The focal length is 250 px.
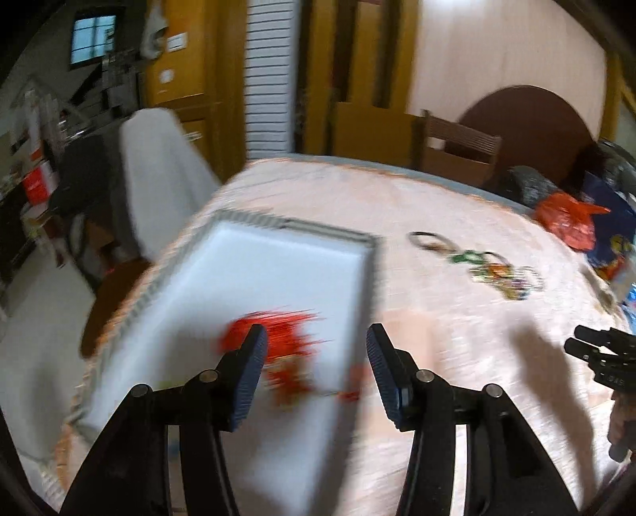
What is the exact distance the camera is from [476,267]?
32.1 cm

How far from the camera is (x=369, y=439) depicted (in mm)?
156

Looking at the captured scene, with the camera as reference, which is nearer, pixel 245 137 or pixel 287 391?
pixel 287 391

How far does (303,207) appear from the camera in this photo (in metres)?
0.399

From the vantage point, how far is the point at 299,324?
23.3 cm

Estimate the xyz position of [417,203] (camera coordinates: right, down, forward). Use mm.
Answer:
(198, -127, 449)

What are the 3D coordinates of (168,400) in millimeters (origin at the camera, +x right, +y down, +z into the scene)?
(-50, 45, 61)

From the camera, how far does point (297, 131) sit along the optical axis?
105.3 centimetres

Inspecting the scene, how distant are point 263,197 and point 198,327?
0.274 meters

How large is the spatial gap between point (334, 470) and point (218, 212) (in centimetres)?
32.6

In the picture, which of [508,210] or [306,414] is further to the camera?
[508,210]

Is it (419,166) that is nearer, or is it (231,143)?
(419,166)

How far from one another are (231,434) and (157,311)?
15.4cm

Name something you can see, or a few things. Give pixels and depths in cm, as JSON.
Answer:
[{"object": "red tassel knot", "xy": [278, 345], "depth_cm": 20.9}, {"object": "white tray", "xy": [278, 257], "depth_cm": 30.0}]

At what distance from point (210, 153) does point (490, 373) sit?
1183 millimetres

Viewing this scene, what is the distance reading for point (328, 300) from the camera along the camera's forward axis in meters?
0.258

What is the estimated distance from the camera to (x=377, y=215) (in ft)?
1.309

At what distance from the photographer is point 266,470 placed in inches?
5.18
